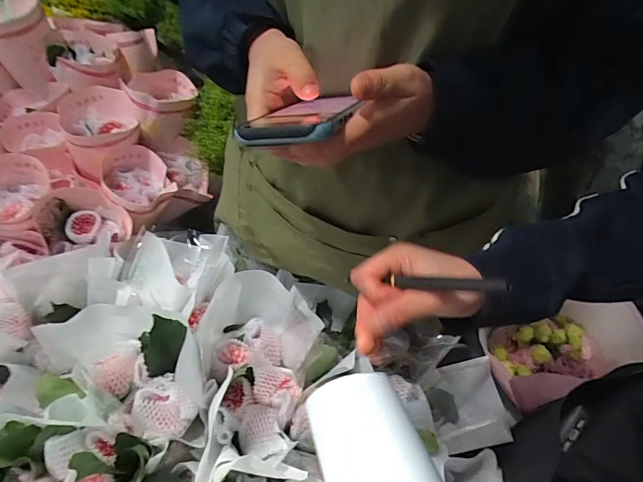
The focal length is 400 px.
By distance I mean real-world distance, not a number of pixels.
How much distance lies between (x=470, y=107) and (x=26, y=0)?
1.247m

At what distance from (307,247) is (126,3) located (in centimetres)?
144.6

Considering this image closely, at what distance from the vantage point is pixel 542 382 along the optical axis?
567 mm

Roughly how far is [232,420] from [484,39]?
0.547m

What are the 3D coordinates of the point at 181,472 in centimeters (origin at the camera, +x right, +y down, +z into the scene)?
(-19.1, 31.5, 54.7)

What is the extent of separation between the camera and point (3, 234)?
0.776 metres

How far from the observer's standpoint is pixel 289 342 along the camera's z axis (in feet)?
2.193

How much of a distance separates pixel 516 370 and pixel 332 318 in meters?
0.320

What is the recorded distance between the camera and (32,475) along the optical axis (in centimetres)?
51.2

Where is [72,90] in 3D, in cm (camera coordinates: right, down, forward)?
(-65.5, -39.6, 105.1)

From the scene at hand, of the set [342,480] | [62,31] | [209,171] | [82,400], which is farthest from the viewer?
[62,31]

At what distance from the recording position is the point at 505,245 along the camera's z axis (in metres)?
0.334

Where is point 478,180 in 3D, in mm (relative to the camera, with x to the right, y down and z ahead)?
(168, -65, 436)

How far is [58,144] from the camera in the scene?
100.1cm

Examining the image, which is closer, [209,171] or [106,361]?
[106,361]

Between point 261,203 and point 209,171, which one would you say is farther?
point 209,171

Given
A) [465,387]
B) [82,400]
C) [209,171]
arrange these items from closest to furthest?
[82,400] → [465,387] → [209,171]

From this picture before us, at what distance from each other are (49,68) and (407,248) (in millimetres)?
1120

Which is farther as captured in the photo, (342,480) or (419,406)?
(419,406)

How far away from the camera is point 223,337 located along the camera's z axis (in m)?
0.660

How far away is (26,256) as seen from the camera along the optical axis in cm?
76.6

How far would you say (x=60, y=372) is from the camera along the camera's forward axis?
2.146 ft

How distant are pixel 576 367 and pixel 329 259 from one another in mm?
461
